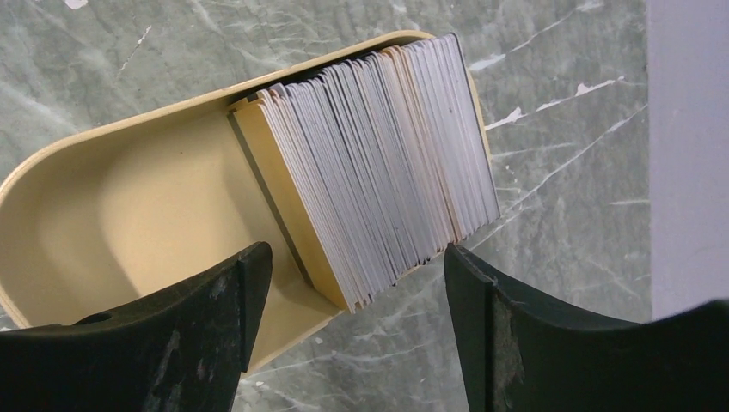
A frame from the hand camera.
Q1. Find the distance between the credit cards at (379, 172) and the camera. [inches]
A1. About 5.5 inches.

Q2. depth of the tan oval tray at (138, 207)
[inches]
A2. It's roughly 5.9 inches from the lens.

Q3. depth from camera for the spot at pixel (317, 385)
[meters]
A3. The camera is 0.211 meters from the spot at pixel (317, 385).

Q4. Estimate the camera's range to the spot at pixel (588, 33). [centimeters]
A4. Somewhere near 27.4 centimeters.

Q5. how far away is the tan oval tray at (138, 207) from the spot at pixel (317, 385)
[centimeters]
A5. Best guess: 13.5 centimeters.

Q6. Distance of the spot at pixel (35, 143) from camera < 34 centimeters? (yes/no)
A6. Yes.

